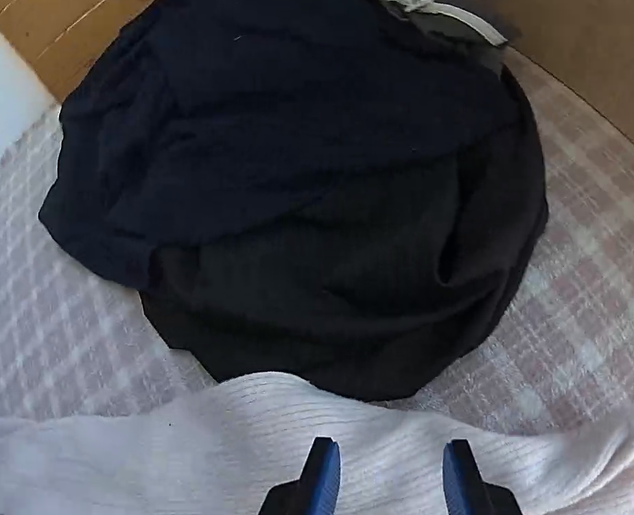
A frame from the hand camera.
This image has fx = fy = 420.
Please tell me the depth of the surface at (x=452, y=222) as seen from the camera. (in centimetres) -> 17.9
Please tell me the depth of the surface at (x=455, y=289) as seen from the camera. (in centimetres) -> 17.2
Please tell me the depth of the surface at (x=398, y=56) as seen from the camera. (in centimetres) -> 19.4
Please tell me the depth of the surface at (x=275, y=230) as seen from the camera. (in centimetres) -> 20.3
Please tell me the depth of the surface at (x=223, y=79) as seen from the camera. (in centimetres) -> 21.1
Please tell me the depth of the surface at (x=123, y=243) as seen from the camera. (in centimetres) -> 23.5
